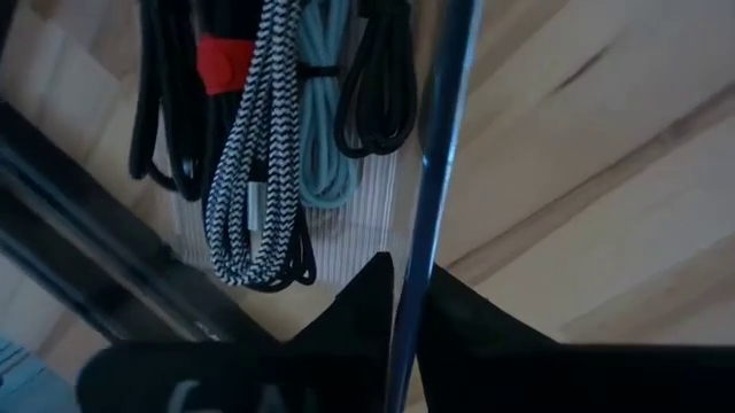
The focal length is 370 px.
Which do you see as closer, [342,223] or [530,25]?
[530,25]

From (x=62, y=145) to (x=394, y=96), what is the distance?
0.190m

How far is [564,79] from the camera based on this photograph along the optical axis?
13.9 cm

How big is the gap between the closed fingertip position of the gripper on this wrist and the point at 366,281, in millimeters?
28

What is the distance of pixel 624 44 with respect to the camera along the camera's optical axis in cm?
13.1

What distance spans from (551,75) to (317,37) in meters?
0.091

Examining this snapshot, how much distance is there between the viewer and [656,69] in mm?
132

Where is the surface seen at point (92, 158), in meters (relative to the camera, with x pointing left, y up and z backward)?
(0.153, 0.028, -0.202)

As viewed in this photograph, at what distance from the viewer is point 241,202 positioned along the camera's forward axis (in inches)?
5.63

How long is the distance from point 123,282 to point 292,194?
0.130 meters

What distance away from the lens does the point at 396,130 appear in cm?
14.6

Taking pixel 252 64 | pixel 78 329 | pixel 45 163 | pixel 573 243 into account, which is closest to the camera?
pixel 252 64

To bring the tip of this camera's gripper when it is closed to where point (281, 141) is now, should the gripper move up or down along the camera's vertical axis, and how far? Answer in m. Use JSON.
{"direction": "up", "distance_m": 0.044}

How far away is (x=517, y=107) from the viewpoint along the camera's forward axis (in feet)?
0.480

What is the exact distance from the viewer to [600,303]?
171 millimetres

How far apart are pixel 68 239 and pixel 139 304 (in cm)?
5.1

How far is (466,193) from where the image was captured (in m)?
0.164

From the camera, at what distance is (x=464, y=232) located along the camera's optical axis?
6.77 inches

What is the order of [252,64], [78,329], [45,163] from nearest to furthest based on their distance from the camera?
[252,64] → [45,163] → [78,329]

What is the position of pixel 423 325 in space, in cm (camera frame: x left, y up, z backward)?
(-1.2, -2.6, -8.3)

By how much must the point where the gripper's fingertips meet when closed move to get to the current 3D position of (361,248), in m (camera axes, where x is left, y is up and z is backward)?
(0.015, 0.000, -0.076)

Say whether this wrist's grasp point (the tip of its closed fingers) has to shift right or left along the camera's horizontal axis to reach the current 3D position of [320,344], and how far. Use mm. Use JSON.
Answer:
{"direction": "left", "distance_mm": 18}

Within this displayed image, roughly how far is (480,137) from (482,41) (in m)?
0.036

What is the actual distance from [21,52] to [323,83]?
163 mm

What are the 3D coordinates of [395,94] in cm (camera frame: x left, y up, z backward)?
(-1.0, 4.4, -14.2)

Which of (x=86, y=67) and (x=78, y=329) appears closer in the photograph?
(x=86, y=67)

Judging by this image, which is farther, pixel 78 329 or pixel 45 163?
pixel 78 329
